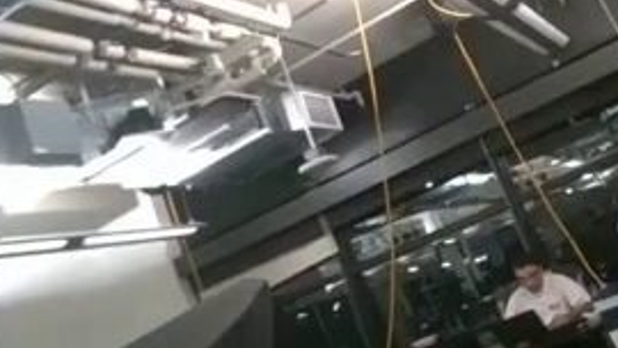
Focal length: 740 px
From this vantage point, how far off is the spot at pixel (495, 346)?
443 cm.

From this vantage point, how far off is the spot at pixel (214, 60)?
466 cm.

From this vantage point, how far off is the spot at pixel (209, 40)?
437 cm.

